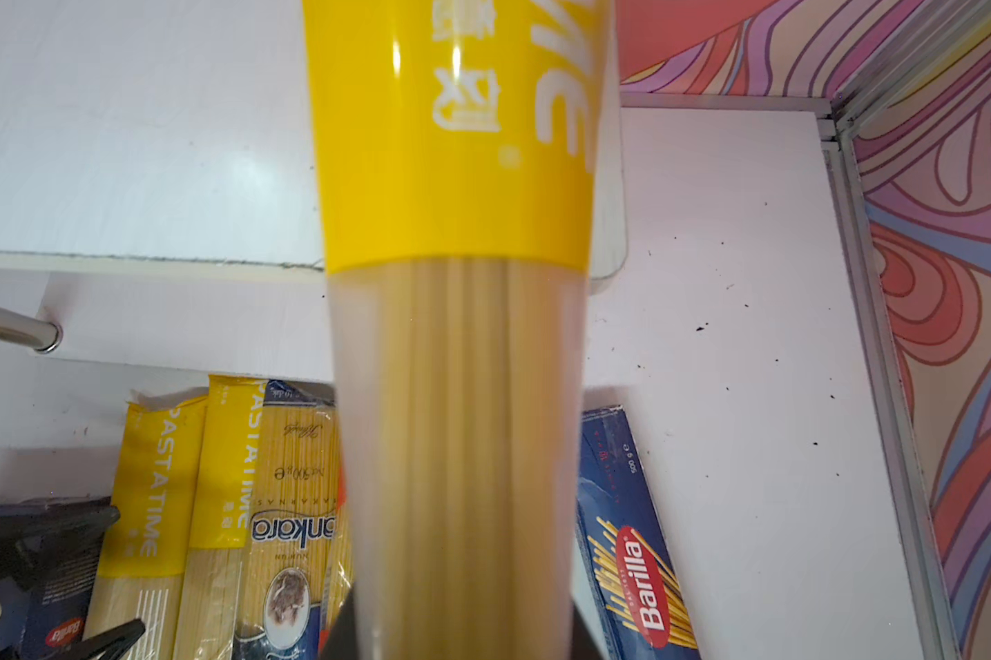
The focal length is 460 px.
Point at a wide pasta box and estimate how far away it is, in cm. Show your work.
Pixel: (625, 552)
Edge pixels: (586, 568), (666, 546)
Apparent span = sqrt((666 - 586)^2 + (568 - 546)^2) = 83 px
Actual span ≈ 6.9 cm
Depth = focal length * actual span / apparent span = 460 * 6.9 / 83 = 38.2 cm
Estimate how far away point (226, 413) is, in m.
0.465
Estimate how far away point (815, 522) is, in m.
0.422
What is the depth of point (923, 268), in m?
0.480
